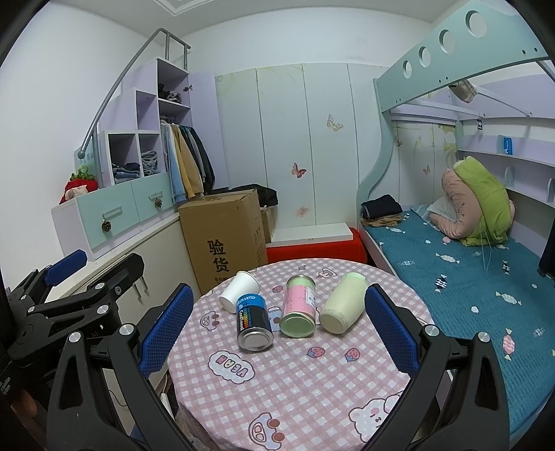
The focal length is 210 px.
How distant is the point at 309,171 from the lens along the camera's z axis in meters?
1.771

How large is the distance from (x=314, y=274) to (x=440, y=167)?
1.901 metres

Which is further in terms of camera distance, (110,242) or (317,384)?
(110,242)

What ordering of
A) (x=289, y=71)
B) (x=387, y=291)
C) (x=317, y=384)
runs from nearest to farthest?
(x=317, y=384) < (x=387, y=291) < (x=289, y=71)

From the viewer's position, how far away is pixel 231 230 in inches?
47.66

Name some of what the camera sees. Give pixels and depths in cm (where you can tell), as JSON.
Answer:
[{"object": "blue sheet", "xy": [468, 277]}, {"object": "white paper cup", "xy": [239, 287], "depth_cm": 48.1}, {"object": "tall cardboard box", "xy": [225, 239], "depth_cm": 123.6}, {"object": "pink checked cloth", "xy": [298, 388], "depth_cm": 26.6}, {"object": "cream cup", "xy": [343, 303], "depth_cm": 36.8}]

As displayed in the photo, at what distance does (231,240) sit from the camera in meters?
1.236

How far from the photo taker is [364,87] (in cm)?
146.4

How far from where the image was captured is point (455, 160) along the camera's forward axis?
59.50 inches

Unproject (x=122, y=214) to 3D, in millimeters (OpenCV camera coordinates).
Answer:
(-785, -57, 882)

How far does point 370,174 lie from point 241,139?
1.159m

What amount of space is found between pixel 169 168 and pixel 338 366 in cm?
142.8

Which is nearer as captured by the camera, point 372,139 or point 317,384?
point 317,384

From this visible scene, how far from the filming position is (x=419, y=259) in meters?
1.026

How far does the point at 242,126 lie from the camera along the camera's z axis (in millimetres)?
1691

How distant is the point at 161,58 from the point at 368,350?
1.930 metres

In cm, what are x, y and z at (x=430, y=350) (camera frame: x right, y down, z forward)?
(5.5, 4.5, 5.2)

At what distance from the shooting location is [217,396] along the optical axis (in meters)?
0.256
